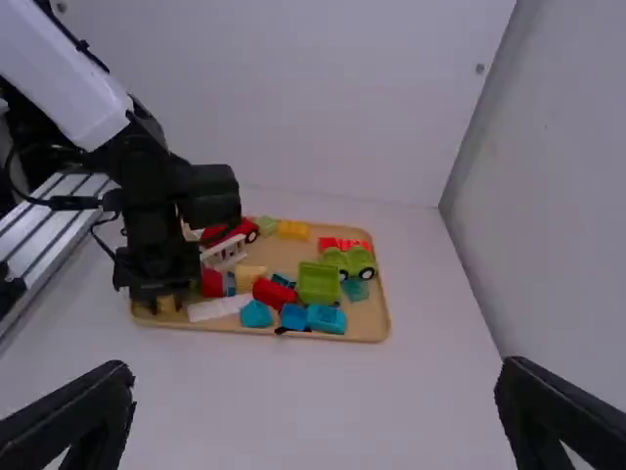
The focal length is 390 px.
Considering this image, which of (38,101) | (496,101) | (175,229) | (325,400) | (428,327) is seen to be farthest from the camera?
(496,101)

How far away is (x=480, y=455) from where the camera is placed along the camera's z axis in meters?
0.452

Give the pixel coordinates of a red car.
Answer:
[230, 232]

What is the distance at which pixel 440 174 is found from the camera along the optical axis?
83.3cm

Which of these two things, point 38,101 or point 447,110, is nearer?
point 38,101

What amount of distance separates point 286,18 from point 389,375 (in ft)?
1.962

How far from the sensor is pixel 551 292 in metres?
0.515

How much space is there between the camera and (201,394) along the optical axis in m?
0.463

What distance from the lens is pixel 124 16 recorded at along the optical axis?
65.1cm

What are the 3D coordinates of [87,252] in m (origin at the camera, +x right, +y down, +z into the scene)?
(-0.368, 0.020, 0.618)

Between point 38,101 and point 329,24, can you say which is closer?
point 38,101

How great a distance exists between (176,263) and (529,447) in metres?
0.446

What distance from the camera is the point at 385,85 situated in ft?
2.359

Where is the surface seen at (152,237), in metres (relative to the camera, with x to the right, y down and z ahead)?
(-0.178, -0.002, 0.421)

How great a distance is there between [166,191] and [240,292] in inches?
9.26

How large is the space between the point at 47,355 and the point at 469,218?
0.734 meters

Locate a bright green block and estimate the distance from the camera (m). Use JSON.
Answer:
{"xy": [318, 282], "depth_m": 0.597}

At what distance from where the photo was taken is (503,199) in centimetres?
65.8

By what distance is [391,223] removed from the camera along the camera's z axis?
2.647 ft
